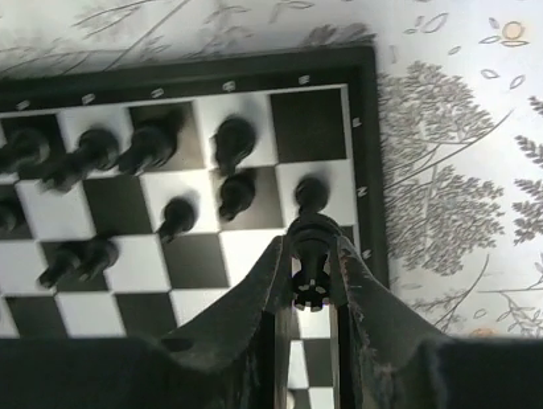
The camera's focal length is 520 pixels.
Of the two, point (474,212) and point (404,336), the one nearest the camera is point (404,336).
A straight line from point (474,212) to point (404,336) would be 17.8 centimetres long.
Along the camera's viewing axis, point (317,326) is 26.1 centimetres out.
From the camera, point (492,309) is more distant than point (274,148) by 3.4 centimetres.
